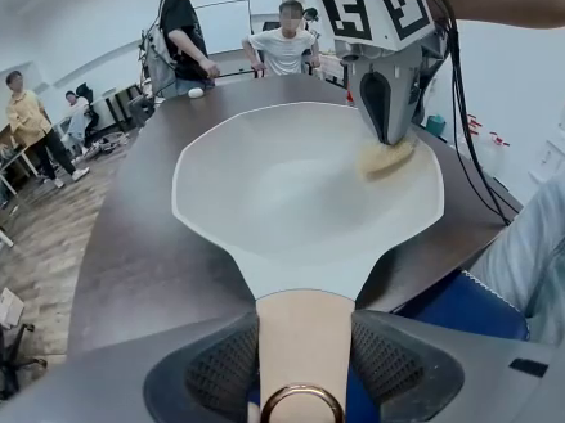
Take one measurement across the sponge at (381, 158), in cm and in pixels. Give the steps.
True size ≈ 7.5 cm
Edge pixels: (358, 162), (412, 154)
Size in the image = √((412 − 358)² + (162 − 154)²) = 55 px
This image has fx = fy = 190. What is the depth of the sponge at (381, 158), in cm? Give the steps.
Depth = focal length × true size / size in the image = 190 × 7.5 / 55 = 25.9 cm
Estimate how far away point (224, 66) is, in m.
3.30
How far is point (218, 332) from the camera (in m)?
0.06
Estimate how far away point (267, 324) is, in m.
0.09
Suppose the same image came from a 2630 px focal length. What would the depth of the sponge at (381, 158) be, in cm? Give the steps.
Depth = focal length × true size / size in the image = 2630 × 7.5 / 55 = 358.6 cm
